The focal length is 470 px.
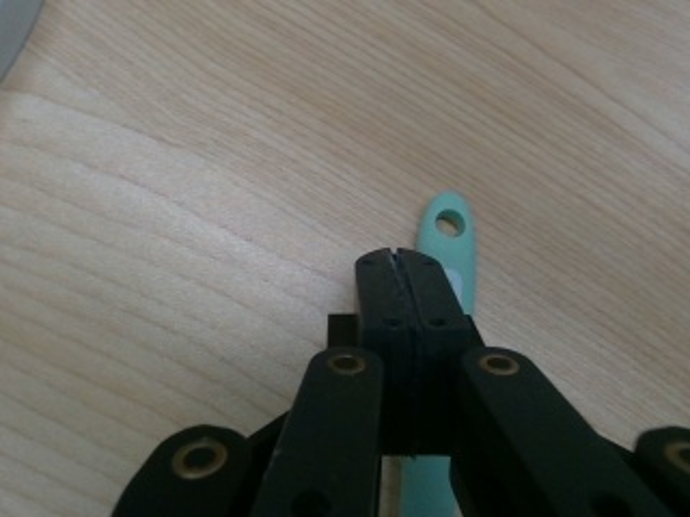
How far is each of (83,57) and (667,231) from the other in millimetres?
167

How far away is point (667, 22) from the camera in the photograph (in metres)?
0.145

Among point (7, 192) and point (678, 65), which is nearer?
point (7, 192)

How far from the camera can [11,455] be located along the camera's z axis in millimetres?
103

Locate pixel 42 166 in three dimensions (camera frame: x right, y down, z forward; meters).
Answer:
(-0.077, -0.023, 0.119)

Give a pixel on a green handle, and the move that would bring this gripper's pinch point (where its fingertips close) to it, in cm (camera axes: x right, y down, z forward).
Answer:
(451, 244), offset (1.7, -1.0, 0.7)

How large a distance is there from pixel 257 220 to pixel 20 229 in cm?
5.7

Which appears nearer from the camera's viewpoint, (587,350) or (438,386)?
(438,386)

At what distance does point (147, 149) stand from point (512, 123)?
0.100 meters

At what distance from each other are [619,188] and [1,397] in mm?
164

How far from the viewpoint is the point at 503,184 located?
12.7 centimetres

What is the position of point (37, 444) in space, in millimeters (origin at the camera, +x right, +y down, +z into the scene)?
(-67, 41, 103)

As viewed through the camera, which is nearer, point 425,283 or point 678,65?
point 425,283

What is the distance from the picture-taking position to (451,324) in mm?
76

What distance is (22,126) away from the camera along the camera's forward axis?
121 millimetres

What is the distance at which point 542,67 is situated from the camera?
137 millimetres

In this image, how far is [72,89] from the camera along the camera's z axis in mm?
125

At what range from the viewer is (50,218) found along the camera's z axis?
11.6 centimetres
